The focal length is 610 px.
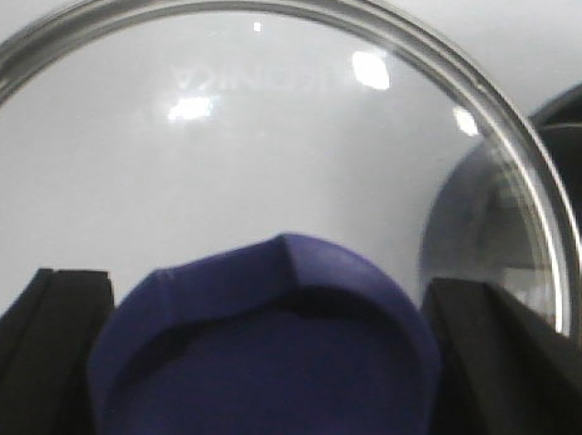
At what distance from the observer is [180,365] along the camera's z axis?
0.091 meters

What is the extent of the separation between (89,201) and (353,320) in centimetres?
24.0

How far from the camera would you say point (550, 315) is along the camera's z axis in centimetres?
17.9

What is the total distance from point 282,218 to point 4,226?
13.8 cm

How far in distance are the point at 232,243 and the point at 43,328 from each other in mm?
231

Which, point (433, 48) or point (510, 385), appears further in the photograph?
point (433, 48)

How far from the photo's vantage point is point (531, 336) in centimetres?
9.2

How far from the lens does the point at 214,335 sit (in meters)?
0.092

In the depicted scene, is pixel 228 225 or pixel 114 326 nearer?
pixel 114 326

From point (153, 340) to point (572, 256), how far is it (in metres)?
0.134

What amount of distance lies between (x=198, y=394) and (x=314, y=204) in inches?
9.42

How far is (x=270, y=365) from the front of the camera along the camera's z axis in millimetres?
93

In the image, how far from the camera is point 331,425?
3.71 inches

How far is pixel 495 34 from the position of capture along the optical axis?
314 mm

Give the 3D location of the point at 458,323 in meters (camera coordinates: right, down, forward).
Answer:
(0.027, 0.017, 0.101)

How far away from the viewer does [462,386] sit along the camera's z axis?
0.091 metres

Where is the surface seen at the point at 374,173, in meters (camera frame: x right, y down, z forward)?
(0.044, -0.023, 0.322)

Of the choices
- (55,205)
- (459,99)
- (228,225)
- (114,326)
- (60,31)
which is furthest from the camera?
(228,225)

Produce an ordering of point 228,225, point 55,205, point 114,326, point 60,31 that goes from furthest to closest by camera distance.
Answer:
point 228,225 > point 55,205 > point 60,31 > point 114,326

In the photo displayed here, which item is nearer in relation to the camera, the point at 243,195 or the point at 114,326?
the point at 114,326

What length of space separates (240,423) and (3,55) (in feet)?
0.372

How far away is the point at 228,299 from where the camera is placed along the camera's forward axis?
0.090 metres

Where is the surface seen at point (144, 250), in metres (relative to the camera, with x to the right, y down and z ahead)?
(-0.075, 0.017, 0.313)
